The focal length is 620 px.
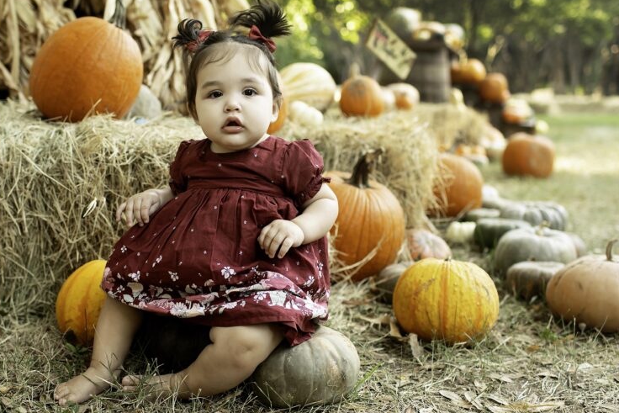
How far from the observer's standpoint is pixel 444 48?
771 centimetres

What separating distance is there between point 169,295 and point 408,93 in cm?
496

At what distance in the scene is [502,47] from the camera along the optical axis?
72.0 feet

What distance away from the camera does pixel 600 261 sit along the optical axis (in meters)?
2.71

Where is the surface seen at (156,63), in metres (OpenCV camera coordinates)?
(-0.96, -0.90, 3.85)

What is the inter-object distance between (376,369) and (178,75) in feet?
8.16

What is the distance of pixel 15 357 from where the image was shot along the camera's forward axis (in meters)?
2.13

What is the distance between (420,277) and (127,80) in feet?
5.48

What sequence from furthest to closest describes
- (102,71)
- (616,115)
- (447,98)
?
(616,115) → (447,98) → (102,71)

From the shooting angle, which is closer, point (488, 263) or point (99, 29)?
point (99, 29)

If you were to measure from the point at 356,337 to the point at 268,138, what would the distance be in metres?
0.91

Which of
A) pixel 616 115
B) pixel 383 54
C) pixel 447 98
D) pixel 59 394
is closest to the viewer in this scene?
pixel 59 394

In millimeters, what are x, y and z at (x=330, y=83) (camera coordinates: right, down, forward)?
(163, -947, 4819)

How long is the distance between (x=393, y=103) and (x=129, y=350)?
4.13 meters

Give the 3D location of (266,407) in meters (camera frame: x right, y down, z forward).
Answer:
(-0.14, 0.62, 1.93)

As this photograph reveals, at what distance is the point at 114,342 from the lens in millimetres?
2011

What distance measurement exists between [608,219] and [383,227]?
2.35m

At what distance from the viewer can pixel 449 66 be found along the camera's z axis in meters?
8.17

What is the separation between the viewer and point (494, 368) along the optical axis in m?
2.33

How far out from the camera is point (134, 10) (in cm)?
373

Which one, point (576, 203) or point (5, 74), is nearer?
point (5, 74)

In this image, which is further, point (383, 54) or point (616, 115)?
point (616, 115)

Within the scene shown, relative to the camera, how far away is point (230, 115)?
6.27 ft
